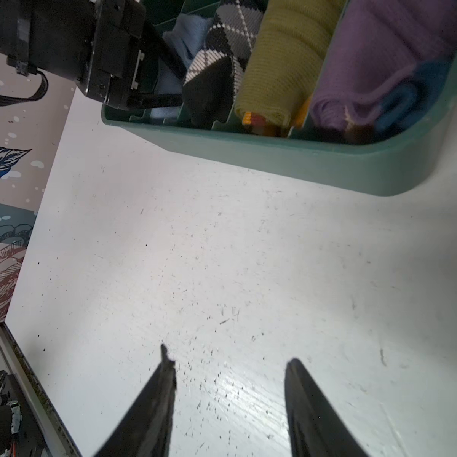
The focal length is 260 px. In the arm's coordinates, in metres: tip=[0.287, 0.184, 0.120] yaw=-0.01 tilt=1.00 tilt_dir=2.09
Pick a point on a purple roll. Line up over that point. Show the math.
Purple roll: pixel (380, 59)
Going straight down, the gripper lands at: (322, 348)
Offset right in the image: about 0.069 m
Offset up in the image: about 0.127 m
Image right, in the arm's axes = (cos(yaw), sin(yaw)) = (cos(-0.01), sin(-0.01)) = (1.000, -0.010)
Image up, in the arm's axes = (-sin(yaw), cos(yaw)) = (0.010, 1.000)
Move = offset right * image right + offset up * image up = 0.069 * (1.000, -0.010) + 0.127 * (0.010, 1.000) = (0.070, 0.126) m
New position = tip + move = (0.287, 0.184) + (0.070, 0.126) = (0.357, 0.310) m
Length of the move = sqrt(0.070^2 + 0.126^2) = 0.144 m
Lined up before moving (within 0.02 m)? 0.144 >= 0.02, so no
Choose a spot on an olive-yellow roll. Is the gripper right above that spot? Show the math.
Olive-yellow roll: pixel (285, 59)
Going straight down, the gripper lands at: (322, 348)
Offset right in the image: about 0.023 m (measured in the arm's xy plane; from this camera angle, the point appears left of the landing spot)
Offset up in the image: about 0.156 m
Image right, in the arm's axes = (cos(yaw), sin(yaw)) = (cos(-0.01), sin(-0.01)) = (1.000, -0.010)
Image up, in the arm's axes = (-sin(yaw), cos(yaw)) = (0.010, 1.000)
Move = offset right * image right + offset up * image up = 0.023 * (1.000, -0.010) + 0.156 * (0.010, 1.000) = (0.025, 0.156) m
New position = tip + move = (0.287, 0.184) + (0.025, 0.156) = (0.312, 0.340) m
Length of the move = sqrt(0.025^2 + 0.156^2) = 0.158 m
Lined up (within 0.02 m)? 0.158 >= 0.02, so no
